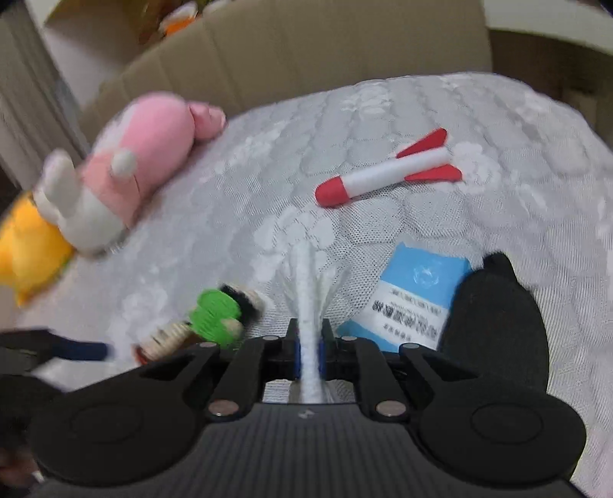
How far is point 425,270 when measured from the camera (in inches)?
7.62

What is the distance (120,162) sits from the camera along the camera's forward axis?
0.398 meters

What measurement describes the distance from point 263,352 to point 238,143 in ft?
1.925

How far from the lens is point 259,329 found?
0.267 m

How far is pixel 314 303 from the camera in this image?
0.457 feet

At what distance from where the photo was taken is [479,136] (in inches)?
13.30

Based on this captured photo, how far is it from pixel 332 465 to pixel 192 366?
50 mm

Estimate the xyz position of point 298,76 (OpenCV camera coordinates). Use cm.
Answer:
(-2.6, -48.7, 64.3)

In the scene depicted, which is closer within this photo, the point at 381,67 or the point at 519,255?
the point at 519,255

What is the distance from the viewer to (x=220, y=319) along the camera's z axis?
0.751ft

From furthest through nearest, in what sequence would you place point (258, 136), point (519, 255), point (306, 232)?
point (258, 136), point (306, 232), point (519, 255)

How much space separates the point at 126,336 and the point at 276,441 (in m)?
0.368

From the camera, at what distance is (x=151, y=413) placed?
1.94 inches

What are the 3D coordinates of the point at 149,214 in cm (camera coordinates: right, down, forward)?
(-32.2, -9.5, 51.4)

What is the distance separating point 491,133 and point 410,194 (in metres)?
0.196

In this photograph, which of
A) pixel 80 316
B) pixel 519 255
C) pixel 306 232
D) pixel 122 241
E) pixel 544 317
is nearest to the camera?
pixel 544 317

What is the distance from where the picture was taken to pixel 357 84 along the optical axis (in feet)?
1.981

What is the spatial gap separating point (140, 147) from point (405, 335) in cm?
55.3

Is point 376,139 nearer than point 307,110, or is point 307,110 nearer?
point 376,139

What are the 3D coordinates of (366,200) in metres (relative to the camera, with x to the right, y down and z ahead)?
(0.069, -0.072, 0.328)

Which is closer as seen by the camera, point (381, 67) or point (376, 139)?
point (376, 139)

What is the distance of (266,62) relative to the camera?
623mm

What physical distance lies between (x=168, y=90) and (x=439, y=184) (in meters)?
0.847
